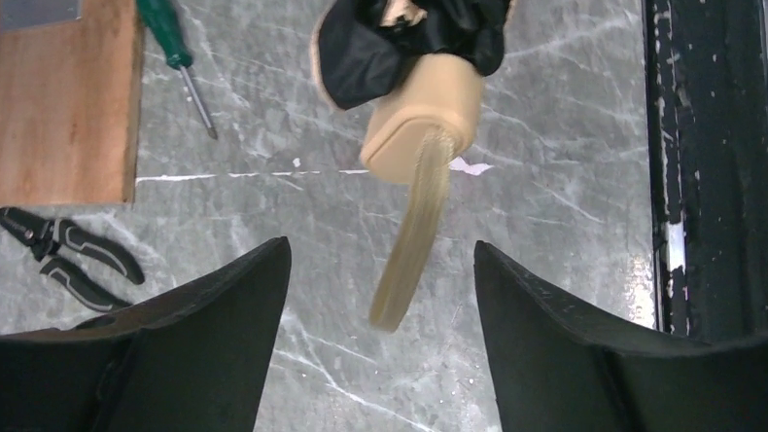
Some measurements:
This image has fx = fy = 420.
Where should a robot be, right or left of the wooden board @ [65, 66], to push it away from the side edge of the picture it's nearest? left
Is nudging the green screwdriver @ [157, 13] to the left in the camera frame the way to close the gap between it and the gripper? no
